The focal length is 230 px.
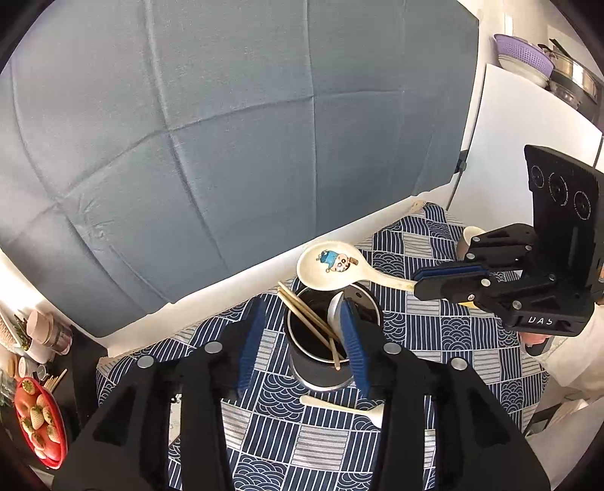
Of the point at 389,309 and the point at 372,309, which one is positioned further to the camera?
the point at 389,309

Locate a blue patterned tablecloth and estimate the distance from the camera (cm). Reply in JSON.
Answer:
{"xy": [434, 340], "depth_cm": 35.1}

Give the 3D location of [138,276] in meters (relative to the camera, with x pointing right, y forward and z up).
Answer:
(-0.283, 0.331, -0.053)

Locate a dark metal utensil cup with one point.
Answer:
(321, 355)

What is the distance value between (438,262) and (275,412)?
1.491ft

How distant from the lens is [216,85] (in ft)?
0.723

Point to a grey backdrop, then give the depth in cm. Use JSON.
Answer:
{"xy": [227, 132], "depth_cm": 26.9}

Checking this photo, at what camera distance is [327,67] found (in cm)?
26.7

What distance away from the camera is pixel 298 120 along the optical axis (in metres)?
0.308

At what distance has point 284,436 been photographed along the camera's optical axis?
0.259 m

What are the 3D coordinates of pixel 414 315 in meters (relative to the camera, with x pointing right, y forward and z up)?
(0.216, 0.391, -0.132)

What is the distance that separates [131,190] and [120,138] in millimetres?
75

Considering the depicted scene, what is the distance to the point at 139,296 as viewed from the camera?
1.177 ft

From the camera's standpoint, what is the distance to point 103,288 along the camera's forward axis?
11.80 inches

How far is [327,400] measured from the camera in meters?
0.300

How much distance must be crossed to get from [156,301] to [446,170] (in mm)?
881

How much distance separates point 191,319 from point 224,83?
0.424m

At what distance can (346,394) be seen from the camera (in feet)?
1.006

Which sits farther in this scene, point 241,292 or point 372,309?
point 241,292

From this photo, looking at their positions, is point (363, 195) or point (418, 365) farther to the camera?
point (363, 195)
